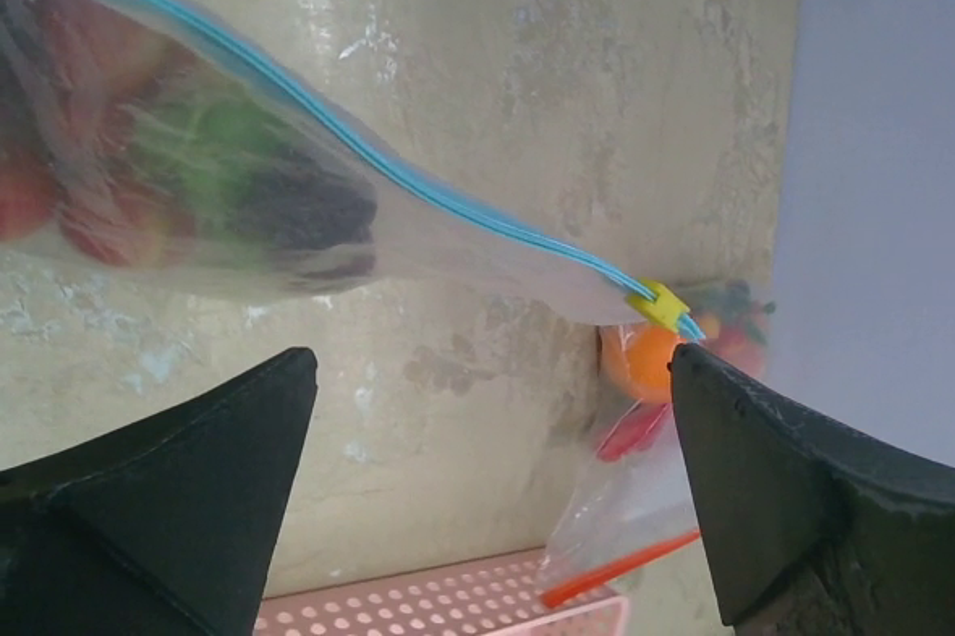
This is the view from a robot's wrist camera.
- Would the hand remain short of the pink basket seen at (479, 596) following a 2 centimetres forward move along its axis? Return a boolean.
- True
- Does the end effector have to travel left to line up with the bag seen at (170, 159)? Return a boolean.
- True
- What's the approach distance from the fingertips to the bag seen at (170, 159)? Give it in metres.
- 0.095 metres.
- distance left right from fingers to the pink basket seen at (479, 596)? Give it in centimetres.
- Left 2.4 centimetres.
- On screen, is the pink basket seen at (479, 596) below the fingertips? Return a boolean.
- True.
